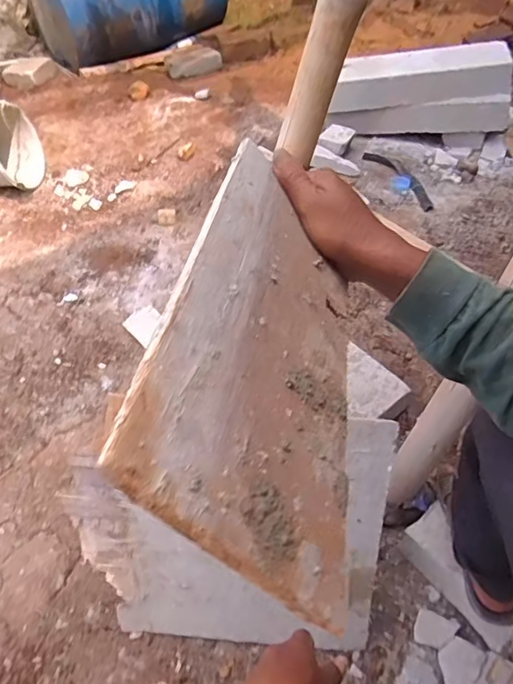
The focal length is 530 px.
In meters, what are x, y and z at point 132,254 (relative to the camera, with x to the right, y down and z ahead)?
(-0.363, -0.257, 1.560)

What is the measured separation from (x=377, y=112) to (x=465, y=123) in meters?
0.299

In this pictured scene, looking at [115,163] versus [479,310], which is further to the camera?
[115,163]

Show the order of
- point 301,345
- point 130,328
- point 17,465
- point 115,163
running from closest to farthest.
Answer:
point 301,345 < point 17,465 < point 130,328 < point 115,163

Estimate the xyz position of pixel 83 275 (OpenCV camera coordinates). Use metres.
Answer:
(-0.485, -0.187, 1.491)

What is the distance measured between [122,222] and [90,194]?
0.271 m

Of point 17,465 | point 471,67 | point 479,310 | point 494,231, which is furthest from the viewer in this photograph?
point 471,67

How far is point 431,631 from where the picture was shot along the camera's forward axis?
83.6cm

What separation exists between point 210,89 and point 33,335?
167.2 centimetres

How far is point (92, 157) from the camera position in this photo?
2.029 m

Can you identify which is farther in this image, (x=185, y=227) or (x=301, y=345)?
(x=185, y=227)

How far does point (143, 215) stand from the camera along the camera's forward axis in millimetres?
1744

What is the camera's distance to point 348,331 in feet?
4.124

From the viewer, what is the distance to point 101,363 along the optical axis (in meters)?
1.283

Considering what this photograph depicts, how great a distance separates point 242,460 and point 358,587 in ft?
2.080

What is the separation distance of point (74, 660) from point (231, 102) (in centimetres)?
213.3

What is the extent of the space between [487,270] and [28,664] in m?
1.384

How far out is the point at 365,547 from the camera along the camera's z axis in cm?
74.0

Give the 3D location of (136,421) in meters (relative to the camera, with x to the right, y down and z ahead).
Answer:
(-0.045, 0.030, 0.200)

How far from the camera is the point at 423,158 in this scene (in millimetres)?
1843

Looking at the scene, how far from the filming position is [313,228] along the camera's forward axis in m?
0.421

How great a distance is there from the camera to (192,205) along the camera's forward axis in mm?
1741

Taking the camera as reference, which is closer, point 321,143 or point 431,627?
point 431,627
